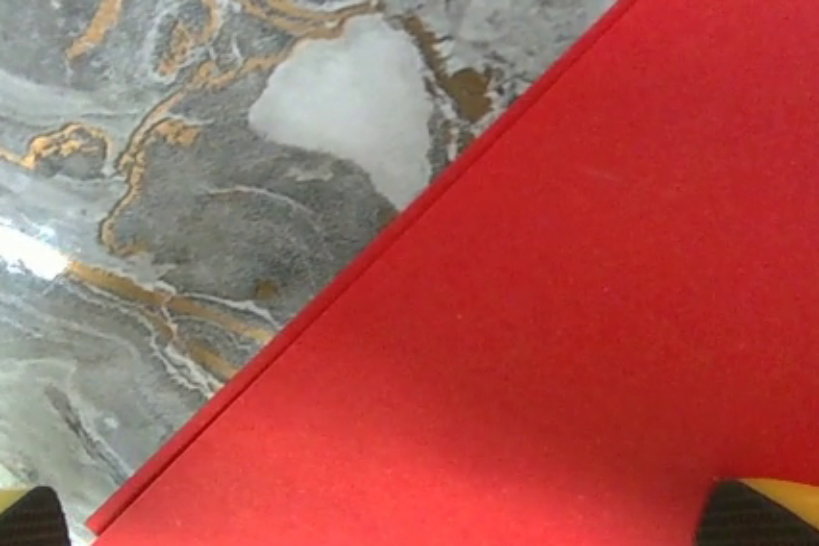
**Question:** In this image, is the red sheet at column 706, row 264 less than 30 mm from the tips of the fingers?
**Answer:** no

